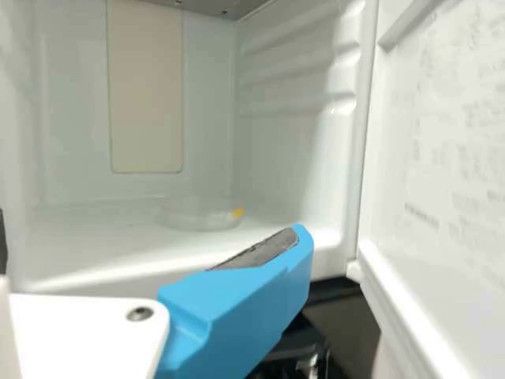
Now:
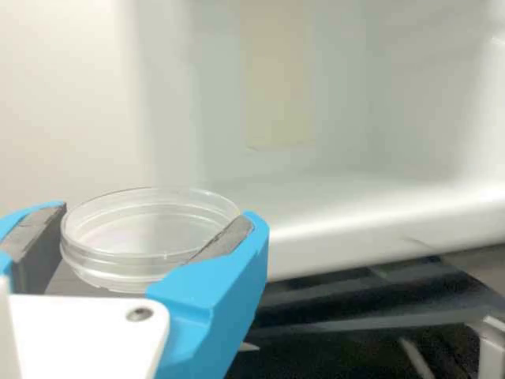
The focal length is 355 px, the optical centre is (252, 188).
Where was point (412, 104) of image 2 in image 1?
[267, 149]
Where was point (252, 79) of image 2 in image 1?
[120, 103]
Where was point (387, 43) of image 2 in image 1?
[250, 92]
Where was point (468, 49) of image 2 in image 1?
[309, 110]
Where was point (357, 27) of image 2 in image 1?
[226, 72]
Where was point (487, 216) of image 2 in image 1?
[314, 254]
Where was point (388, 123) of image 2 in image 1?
[249, 163]
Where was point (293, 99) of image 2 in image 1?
[163, 129]
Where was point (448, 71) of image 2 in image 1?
[295, 125]
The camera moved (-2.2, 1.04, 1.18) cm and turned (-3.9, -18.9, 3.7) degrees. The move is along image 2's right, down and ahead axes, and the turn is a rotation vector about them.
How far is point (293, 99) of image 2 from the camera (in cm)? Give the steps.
In image 1: (163, 129)
Lens distortion: small
Without the rotation = (163, 129) rotated by (3.9, 18.9, -3.7) degrees = (277, 108)
Disparity in x = 277 - 293 = -16 px
Pixels from centre = 277 - 252 = 25 px
Depth = (focal length * move right - pixels from centre * move ahead) / disparity = (355 * (-2.2) - 25 * 1.18) / (-16) = (-781 - 29.5) / (-16) = -810.5 / (-16) = 50.7 cm
